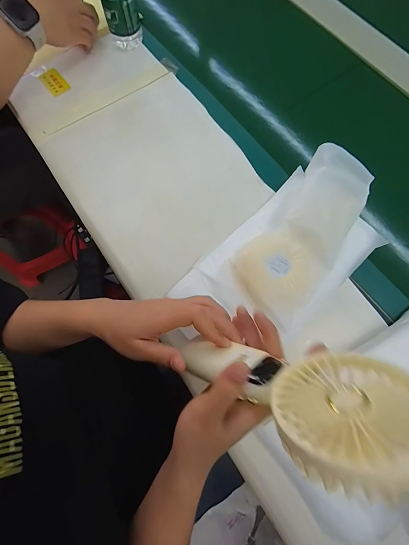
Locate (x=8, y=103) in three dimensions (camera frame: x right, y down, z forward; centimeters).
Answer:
(-33.0, -28.5, 46.2)

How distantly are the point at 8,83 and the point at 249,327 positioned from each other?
52.3 cm

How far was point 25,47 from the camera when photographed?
0.41 meters

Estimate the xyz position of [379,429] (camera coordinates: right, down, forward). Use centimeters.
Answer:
(9.2, 8.2, 14.4)

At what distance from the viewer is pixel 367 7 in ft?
2.25

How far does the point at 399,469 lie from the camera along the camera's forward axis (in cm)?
12.5

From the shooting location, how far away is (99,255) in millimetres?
645

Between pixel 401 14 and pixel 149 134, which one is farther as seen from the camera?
pixel 401 14

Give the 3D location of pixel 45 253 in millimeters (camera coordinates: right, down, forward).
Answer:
(-592, -70, 1019)

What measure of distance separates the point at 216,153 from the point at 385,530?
0.53m

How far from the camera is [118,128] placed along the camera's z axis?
46.3cm

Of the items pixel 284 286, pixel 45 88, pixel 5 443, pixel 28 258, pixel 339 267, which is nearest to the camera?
pixel 5 443

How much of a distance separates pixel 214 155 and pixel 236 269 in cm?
23.3

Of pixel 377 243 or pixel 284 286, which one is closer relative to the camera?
pixel 284 286

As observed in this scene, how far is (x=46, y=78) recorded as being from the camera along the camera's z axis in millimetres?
502

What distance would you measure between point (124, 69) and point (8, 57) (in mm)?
186

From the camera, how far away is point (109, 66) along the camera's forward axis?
518mm

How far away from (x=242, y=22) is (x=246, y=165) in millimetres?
677

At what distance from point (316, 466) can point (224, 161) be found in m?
0.44

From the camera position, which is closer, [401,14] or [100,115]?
[100,115]

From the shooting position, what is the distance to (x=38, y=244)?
1015mm

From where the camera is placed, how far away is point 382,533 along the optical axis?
0.28m

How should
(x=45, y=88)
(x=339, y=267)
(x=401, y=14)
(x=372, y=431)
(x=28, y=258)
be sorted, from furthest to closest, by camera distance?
(x=28, y=258), (x=401, y=14), (x=45, y=88), (x=339, y=267), (x=372, y=431)
